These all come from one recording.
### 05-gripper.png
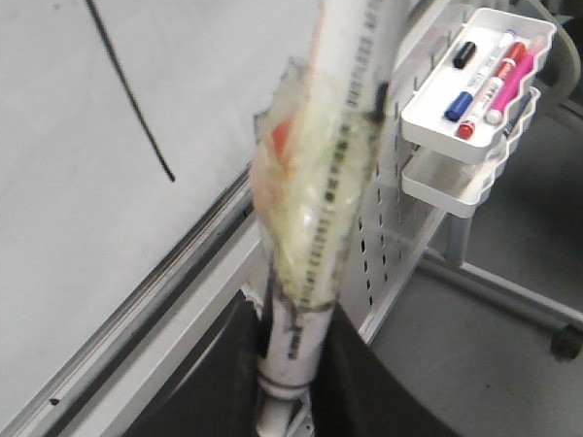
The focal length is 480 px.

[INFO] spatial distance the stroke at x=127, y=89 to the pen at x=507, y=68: 43.1 centimetres
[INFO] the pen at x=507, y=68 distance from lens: 49.2 centimetres
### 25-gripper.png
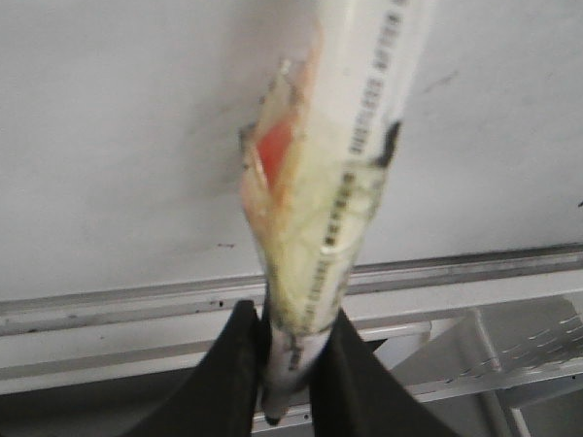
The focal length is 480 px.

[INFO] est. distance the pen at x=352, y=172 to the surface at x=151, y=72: 4.1 centimetres
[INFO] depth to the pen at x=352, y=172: 6.6 centimetres
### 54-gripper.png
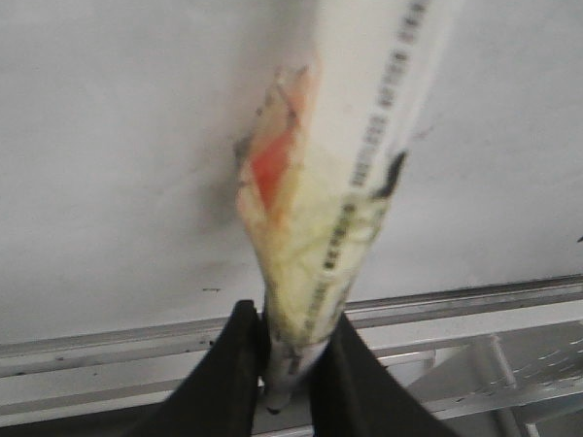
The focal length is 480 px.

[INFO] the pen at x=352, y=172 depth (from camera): 7.0 centimetres
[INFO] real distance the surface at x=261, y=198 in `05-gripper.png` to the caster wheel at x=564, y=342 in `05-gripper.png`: 108.4 centimetres
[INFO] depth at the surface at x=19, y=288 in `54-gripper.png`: 12.1 centimetres
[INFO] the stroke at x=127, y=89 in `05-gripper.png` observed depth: 18.5 centimetres
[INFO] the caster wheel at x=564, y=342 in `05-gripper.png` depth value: 98.1 centimetres
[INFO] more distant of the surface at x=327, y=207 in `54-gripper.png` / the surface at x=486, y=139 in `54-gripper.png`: the surface at x=486, y=139 in `54-gripper.png`
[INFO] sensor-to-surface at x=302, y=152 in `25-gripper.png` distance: 6.9 centimetres
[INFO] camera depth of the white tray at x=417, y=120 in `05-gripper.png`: 46.4 centimetres
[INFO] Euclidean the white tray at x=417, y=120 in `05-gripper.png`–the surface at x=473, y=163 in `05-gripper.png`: 6.7 centimetres
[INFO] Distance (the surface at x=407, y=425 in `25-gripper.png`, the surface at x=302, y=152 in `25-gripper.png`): 4.1 centimetres
